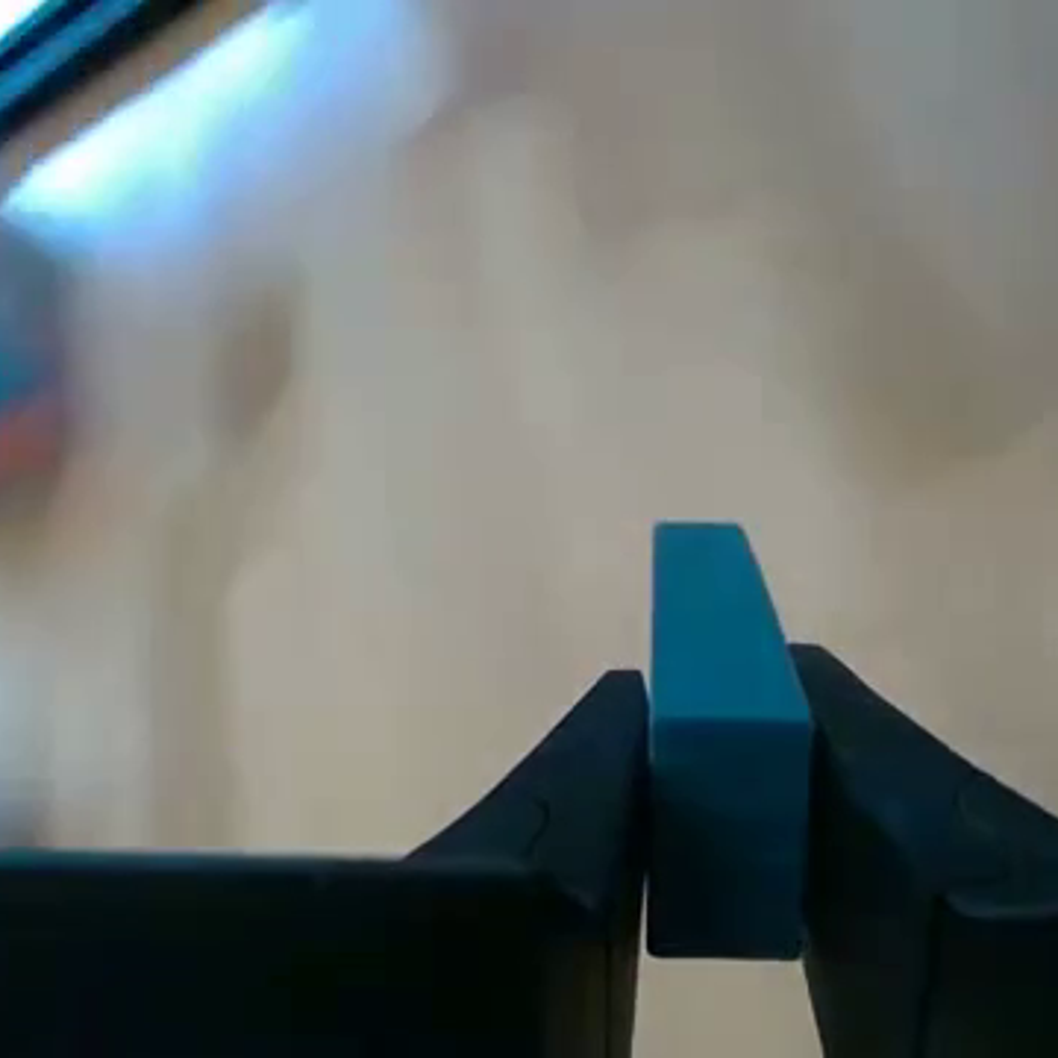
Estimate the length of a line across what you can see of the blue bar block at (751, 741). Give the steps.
True size: about 1.4 cm
Edge pixels: (653, 740), (811, 742)
Apparent size = sqrt((811 - 653)^2 + (742 - 740)^2) = 158 px
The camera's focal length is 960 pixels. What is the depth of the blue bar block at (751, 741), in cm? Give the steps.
Depth = focal length * true size / apparent size = 960 * 1.4 / 158 = 8.5 cm
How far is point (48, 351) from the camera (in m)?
0.467
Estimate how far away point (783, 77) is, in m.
0.334
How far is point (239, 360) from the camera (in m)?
0.415
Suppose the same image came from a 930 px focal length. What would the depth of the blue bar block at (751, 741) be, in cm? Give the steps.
Depth = focal length * true size / apparent size = 930 * 1.4 / 158 = 8.2 cm
